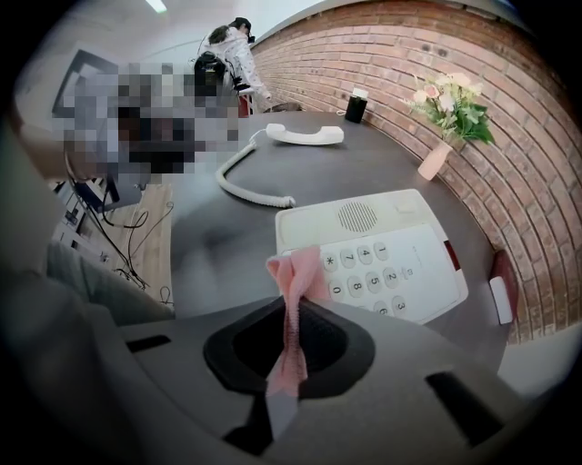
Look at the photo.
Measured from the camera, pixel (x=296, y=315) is 9.3 centimetres away.
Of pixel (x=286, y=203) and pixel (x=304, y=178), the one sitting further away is pixel (x=304, y=178).
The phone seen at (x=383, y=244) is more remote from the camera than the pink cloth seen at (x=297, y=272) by 2.6 centimetres.
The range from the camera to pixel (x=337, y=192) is 24.5 centimetres.
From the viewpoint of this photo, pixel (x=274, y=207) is 21.1 centimetres away.
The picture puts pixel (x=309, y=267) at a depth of 10.9 centimetres.
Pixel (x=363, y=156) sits 33.5 centimetres from the camera.
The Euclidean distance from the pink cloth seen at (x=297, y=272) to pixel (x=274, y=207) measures 12.8 centimetres.
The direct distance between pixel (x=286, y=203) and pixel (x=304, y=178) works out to 8.7 centimetres.
